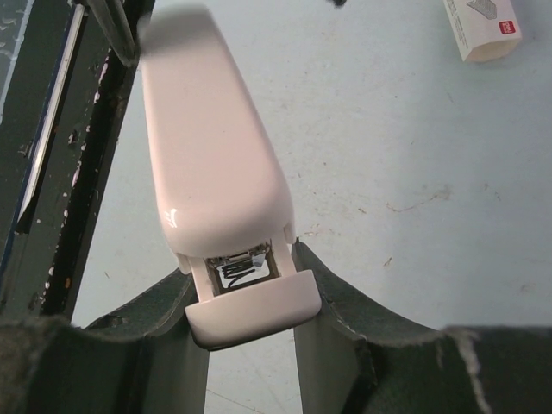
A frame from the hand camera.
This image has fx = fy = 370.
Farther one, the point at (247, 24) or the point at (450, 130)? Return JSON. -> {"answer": "point at (247, 24)"}
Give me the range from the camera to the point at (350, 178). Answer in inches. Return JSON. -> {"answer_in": 10.3}
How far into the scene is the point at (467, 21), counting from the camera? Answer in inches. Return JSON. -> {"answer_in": 9.0}
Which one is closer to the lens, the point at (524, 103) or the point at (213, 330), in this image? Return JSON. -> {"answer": "point at (213, 330)"}
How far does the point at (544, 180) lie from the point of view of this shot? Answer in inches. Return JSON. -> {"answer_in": 8.9}
